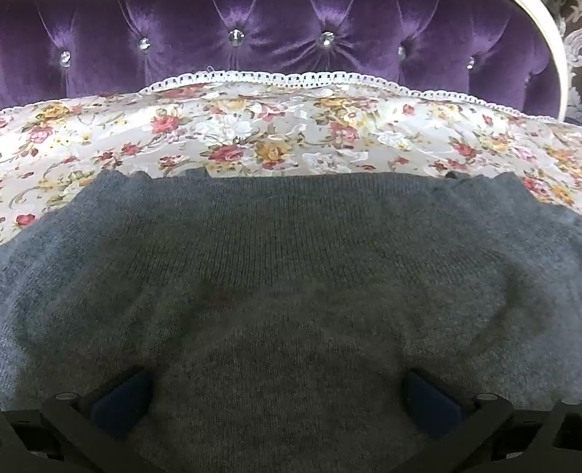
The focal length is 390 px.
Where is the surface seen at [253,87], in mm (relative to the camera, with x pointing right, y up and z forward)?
(-33, 138, 341)

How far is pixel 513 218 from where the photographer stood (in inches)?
8.32

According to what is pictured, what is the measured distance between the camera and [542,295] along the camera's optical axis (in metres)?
0.166

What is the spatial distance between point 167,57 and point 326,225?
284 millimetres

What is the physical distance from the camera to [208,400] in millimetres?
114

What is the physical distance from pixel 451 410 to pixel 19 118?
0.358 metres

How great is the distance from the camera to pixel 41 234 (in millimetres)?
161

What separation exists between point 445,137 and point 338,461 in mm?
276

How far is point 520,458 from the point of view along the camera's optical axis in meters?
0.058

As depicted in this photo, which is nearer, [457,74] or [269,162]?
[269,162]

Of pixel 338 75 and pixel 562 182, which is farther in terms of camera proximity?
pixel 338 75

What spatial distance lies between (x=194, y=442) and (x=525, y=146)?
1.233 feet

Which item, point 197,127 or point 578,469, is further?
point 197,127

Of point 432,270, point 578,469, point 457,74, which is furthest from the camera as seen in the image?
point 457,74

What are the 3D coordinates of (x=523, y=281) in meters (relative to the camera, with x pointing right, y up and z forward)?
(0.118, -0.019, 0.171)

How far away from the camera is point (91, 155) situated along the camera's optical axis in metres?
0.242

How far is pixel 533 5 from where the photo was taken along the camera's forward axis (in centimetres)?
37.2

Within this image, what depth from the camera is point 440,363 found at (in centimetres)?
13.1

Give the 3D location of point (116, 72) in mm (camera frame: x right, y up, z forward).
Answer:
(-177, 176, 351)

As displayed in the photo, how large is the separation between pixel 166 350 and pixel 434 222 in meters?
0.145

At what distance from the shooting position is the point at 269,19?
34.7 centimetres

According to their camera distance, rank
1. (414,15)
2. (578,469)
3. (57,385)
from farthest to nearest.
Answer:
1. (414,15)
2. (57,385)
3. (578,469)

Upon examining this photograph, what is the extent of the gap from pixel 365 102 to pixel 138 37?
0.772 ft
